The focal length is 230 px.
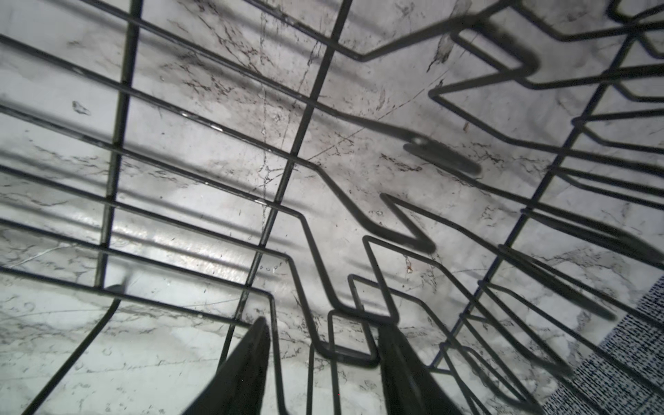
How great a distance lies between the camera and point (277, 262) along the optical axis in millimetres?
159

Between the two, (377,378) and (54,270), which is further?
(377,378)

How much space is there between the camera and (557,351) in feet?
0.723

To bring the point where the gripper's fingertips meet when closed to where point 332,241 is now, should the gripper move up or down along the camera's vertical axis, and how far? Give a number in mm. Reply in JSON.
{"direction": "up", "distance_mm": 24}

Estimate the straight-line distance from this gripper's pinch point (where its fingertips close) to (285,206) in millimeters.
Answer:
72

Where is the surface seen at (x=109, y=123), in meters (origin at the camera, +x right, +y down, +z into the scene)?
(-0.114, -0.038, 0.124)

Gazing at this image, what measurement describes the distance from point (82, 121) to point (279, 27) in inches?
4.50

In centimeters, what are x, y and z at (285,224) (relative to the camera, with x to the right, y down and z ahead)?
(-2.4, 1.5, 15.2)

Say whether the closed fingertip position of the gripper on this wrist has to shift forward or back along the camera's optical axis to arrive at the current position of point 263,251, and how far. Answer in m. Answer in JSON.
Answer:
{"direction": "forward", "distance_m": 0.057}

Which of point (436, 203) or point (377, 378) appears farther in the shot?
point (377, 378)

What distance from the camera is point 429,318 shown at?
0.190 metres

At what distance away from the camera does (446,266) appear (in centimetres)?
17.6

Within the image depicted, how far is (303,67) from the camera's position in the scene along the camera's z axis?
12.7 cm

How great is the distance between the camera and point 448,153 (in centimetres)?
15.0

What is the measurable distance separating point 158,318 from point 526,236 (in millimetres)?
276

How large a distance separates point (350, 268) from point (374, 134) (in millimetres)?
88

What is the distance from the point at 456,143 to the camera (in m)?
0.149

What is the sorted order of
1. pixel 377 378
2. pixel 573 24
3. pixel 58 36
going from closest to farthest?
pixel 58 36 → pixel 573 24 → pixel 377 378

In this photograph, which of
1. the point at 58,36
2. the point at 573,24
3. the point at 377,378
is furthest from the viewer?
the point at 377,378

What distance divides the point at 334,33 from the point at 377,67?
2.9 centimetres

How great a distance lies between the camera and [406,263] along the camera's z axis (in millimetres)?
172

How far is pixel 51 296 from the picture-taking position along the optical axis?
0.486 ft

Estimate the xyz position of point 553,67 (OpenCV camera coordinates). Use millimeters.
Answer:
(142, -76, 142)

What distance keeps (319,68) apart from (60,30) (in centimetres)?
12.6

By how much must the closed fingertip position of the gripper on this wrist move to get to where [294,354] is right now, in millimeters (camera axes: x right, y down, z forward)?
(-21, 65, 90)

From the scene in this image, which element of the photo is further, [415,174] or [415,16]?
[415,174]

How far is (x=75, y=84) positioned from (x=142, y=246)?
8.8 cm
